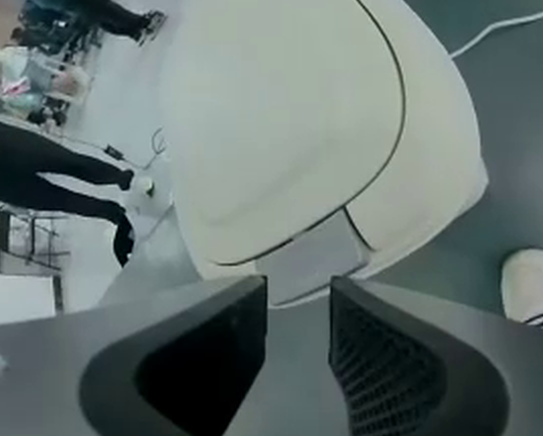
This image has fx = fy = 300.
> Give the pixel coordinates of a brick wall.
not found
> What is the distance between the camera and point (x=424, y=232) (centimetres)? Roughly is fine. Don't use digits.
thirteen centimetres
